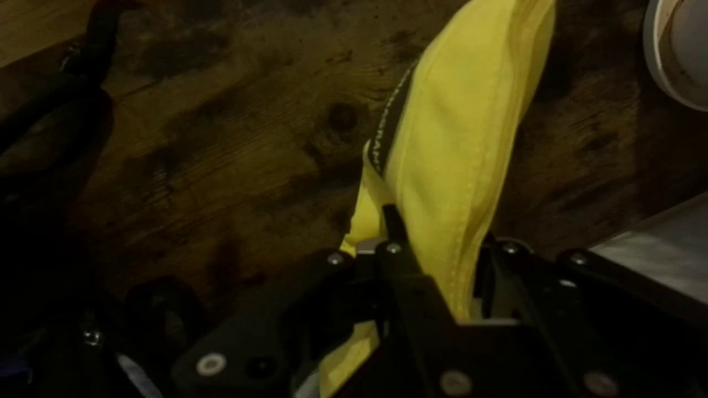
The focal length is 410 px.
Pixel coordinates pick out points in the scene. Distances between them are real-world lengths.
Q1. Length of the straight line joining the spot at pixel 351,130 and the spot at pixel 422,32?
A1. ~9.9cm

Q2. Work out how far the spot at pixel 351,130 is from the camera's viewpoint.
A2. ~35.0cm

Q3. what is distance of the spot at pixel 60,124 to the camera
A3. ~31.4cm

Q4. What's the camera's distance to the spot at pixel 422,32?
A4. ~33.6cm

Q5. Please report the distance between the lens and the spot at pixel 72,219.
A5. ~33.6cm

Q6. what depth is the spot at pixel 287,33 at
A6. ~32.2cm

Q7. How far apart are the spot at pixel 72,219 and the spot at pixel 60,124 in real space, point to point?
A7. ~7.8cm

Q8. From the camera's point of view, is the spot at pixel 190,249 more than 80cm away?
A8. No

